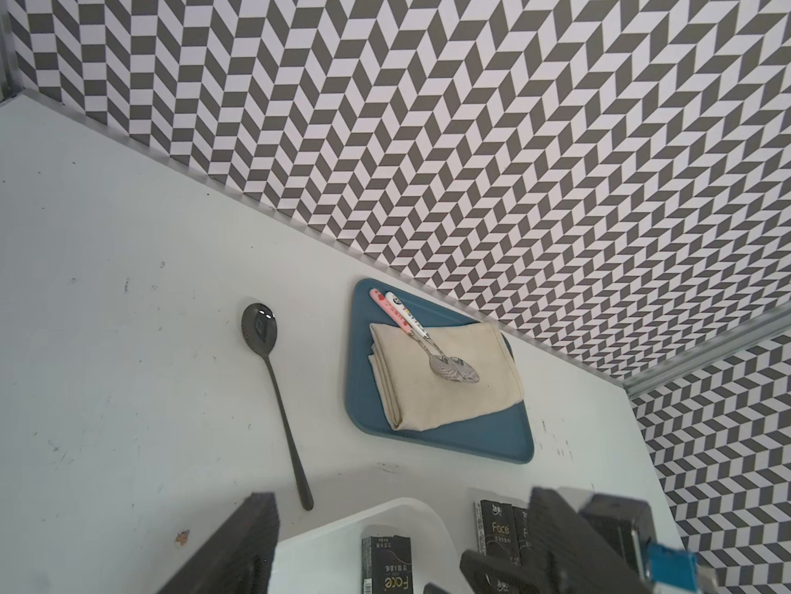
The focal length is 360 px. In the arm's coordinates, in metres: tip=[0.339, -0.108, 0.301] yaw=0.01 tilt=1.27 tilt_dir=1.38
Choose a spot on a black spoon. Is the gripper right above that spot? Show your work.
Black spoon: pixel (257, 317)
Spot straight below the gripper: (185, 589)
Error right in the picture ~ -0.003 m
Error up in the picture ~ 0.231 m
Picture right, in the arm's axes = (cos(yaw), sin(yaw)) = (cos(0.01), sin(0.01)) = (1.000, 0.010)
Picture up, in the arm's axes = (-sin(yaw), cos(yaw)) = (-0.010, 1.000)
Move = error right * picture right + error up * picture up = -0.003 * (1.000, 0.010) + 0.231 * (-0.010, 1.000) = (-0.005, 0.231) m
Target = tip + move = (0.339, -0.108) + (-0.005, 0.231) = (0.334, 0.123) m
Length of the move = sqrt((-0.005)**2 + 0.231**2) = 0.231 m
Lined up (within 0.02 m)? 0.231 >= 0.02, so no
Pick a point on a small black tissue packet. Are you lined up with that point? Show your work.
Small black tissue packet: pixel (385, 550)
Spot straight below the gripper: (185, 589)
Error right in the picture ~ 0.167 m
Error up in the picture ~ 0.033 m
Picture right, in the arm's axes = (cos(yaw), sin(yaw)) = (cos(0.01), sin(0.01)) = (1.000, 0.010)
Picture up, in the arm's axes = (-sin(yaw), cos(yaw)) = (-0.010, 1.000)
Move = error right * picture right + error up * picture up = 0.167 * (1.000, 0.010) + 0.033 * (-0.010, 1.000) = (0.167, 0.035) m
Target = tip + move = (0.339, -0.108) + (0.167, 0.035) = (0.506, -0.073) m
Length of the move = sqrt(0.167**2 + 0.035**2) = 0.171 m
Lined up (within 0.02 m)? 0.171 >= 0.02, so no
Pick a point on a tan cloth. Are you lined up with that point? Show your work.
Tan cloth: pixel (425, 401)
Spot straight below the gripper: (185, 589)
Error right in the picture ~ 0.225 m
Error up in the picture ~ 0.187 m
Picture right, in the arm's axes = (cos(yaw), sin(yaw)) = (cos(0.01), sin(0.01)) = (1.000, 0.010)
Picture up, in the arm's axes = (-sin(yaw), cos(yaw)) = (-0.010, 1.000)
Move = error right * picture right + error up * picture up = 0.225 * (1.000, 0.010) + 0.187 * (-0.010, 1.000) = (0.223, 0.189) m
Target = tip + move = (0.339, -0.108) + (0.223, 0.189) = (0.562, 0.081) m
Length of the move = sqrt(0.223**2 + 0.189**2) = 0.292 m
Lined up (within 0.02 m)? 0.292 >= 0.02, so no
